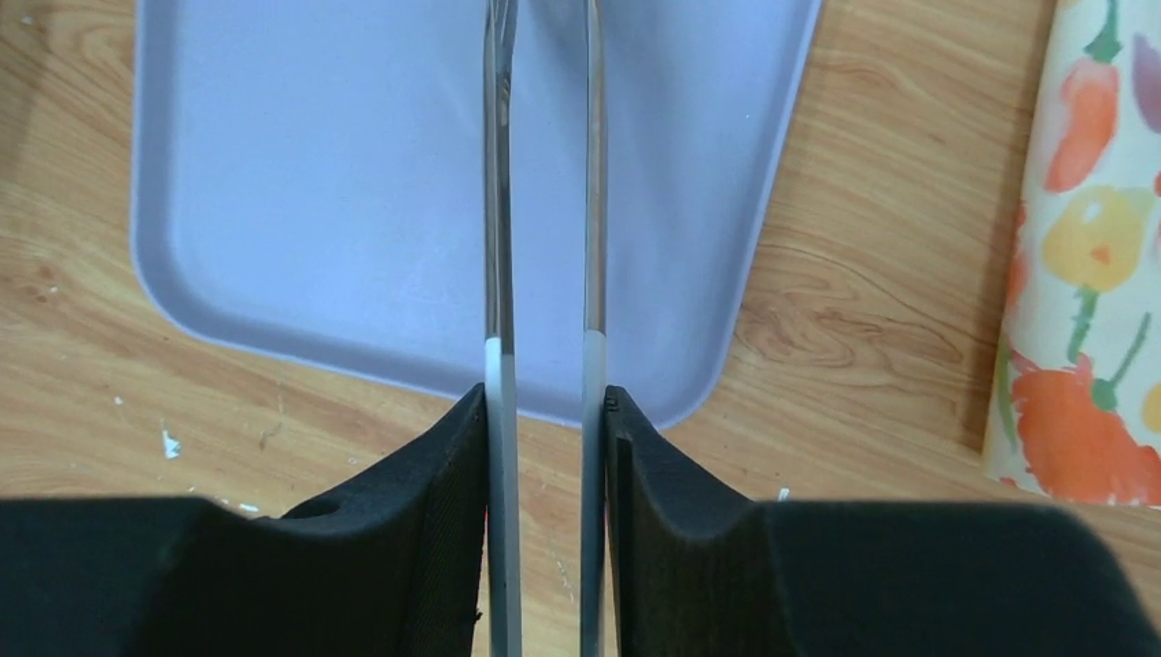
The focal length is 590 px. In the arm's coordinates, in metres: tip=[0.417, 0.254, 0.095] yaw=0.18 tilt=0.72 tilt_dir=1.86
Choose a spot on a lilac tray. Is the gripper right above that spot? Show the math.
Lilac tray: at (308, 140)
Where the gripper would land: (577, 348)
Gap right in the picture ≈ -0.098 m
Gap up in the picture ≈ 0.075 m
Picture right, in the arm's axes = (cos(yaw), sin(yaw)) = (cos(0.18), sin(0.18)) = (0.984, 0.179)
Picture up, in the arm's axes = (-sin(yaw), cos(yaw)) = (-0.179, 0.984)
Move = gap right · picture right + gap up · picture up = -0.098 · (0.984, 0.179) + 0.075 · (-0.179, 0.984) = (-0.110, 0.056) m
Target = tip + move = (0.417, 0.254) + (-0.110, 0.056) = (0.307, 0.310) m
Distance to move = √((-0.110)² + 0.056²) = 0.123 m
Lined up (within 0.02 m)? 0.123 ≥ 0.02, so no
